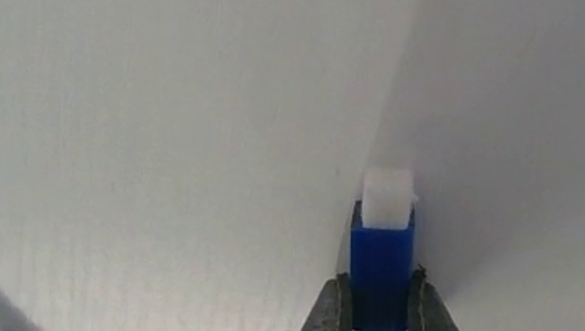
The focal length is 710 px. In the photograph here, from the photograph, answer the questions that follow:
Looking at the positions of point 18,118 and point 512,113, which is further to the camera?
point 18,118

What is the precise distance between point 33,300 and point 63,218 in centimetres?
2.4

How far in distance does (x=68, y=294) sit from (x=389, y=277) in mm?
78

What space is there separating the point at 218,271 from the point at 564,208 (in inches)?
2.90

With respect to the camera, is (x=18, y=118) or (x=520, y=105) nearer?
(x=520, y=105)

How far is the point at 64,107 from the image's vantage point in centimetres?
14.8

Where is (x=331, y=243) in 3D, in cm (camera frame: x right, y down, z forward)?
(0.8, 1.6, 14.7)

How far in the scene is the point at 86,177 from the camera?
6.04 inches

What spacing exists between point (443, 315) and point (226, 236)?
0.054 m

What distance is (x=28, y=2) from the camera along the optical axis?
5.58 inches

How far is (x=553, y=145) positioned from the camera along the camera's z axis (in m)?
0.128

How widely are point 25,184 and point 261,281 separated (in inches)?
2.10

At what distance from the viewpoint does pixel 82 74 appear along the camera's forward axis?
0.145 metres

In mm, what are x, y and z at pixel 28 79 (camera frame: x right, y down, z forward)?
(-51, -17, 148)

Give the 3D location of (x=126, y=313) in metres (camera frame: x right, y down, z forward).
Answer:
(-0.037, 0.034, 0.165)

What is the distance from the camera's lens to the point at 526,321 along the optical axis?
14.3 cm

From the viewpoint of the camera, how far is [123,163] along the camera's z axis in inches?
5.91

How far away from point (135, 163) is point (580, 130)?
88mm

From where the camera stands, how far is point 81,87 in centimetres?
14.6

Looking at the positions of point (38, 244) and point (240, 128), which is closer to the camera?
point (240, 128)

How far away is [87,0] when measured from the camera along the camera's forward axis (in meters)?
0.139
